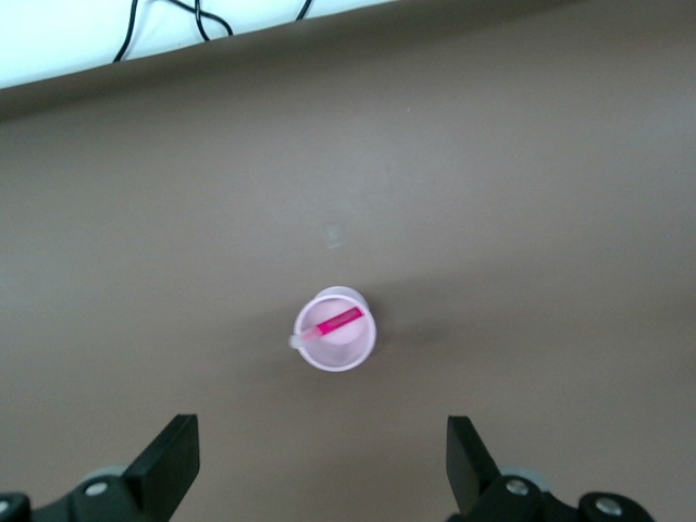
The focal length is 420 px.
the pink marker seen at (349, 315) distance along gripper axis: 35.9 centimeters
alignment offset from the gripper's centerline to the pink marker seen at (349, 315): right 0.7 centimeters, down 3.2 centimeters
